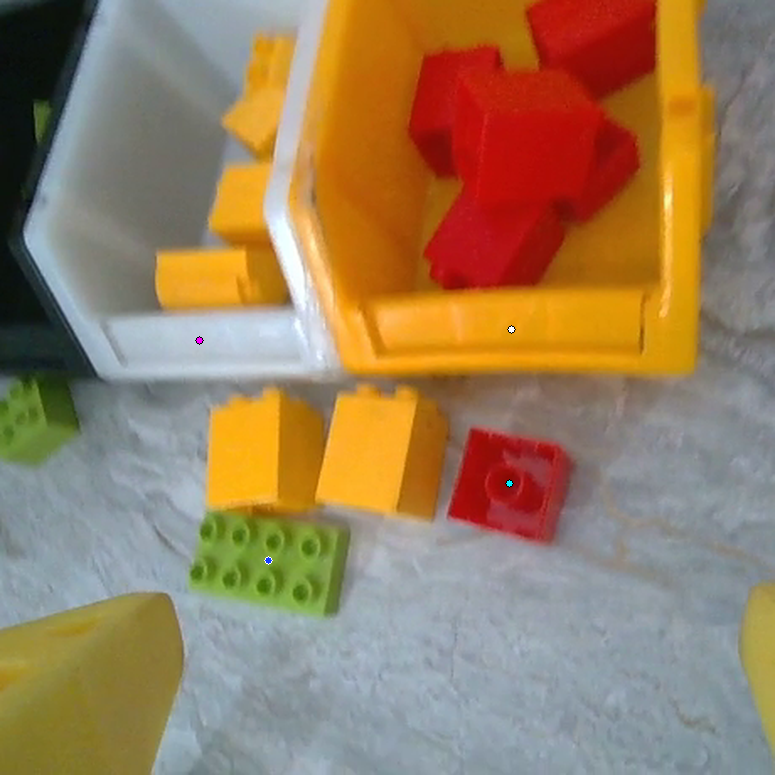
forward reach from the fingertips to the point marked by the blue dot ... 13 centimeters.
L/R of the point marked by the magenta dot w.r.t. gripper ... Left.
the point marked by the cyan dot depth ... 22 centimeters.
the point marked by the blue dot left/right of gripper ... Left.
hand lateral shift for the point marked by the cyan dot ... Right by 2 centimeters.
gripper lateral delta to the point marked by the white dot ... Right by 2 centimeters.
